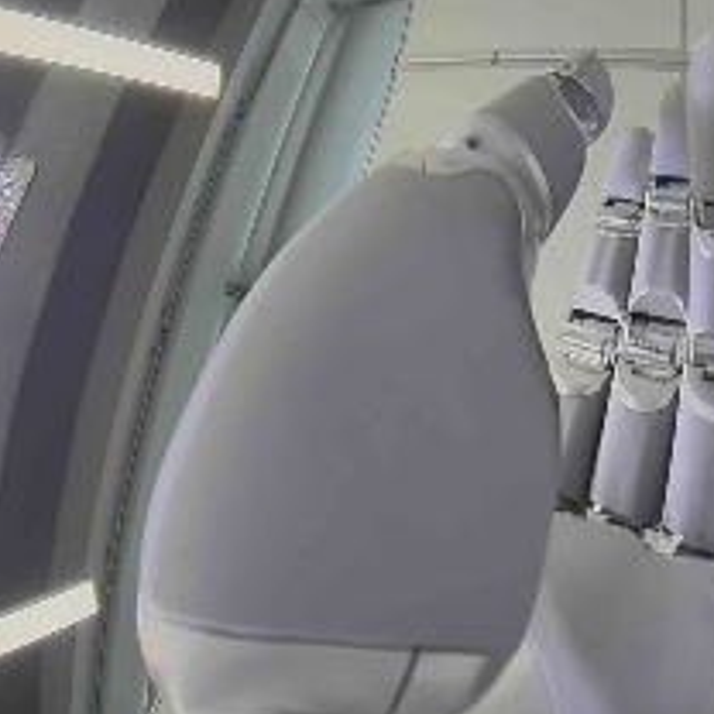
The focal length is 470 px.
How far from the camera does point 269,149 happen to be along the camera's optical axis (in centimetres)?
200.4

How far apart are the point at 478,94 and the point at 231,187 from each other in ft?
3.82

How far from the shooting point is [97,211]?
71.22 inches

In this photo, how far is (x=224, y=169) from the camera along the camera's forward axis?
1.90 m

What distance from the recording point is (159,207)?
1.83 m

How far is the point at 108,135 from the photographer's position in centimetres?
179.8

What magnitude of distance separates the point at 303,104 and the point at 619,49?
1.48m

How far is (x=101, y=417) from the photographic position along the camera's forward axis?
174.4 centimetres

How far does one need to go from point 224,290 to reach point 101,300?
52.6 centimetres

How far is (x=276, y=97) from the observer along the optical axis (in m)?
1.99

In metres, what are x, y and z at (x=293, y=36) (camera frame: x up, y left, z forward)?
(1.166, 0.353, 1.986)

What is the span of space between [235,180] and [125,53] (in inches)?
28.46

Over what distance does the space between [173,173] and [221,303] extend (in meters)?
0.47

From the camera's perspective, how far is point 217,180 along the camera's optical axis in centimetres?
189.8

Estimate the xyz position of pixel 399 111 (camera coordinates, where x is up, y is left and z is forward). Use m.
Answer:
(0.564, -0.107, 1.267)

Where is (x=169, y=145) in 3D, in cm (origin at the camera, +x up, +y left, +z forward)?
(68.3, 84.4, 191.6)

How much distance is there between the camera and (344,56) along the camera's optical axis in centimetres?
195.6
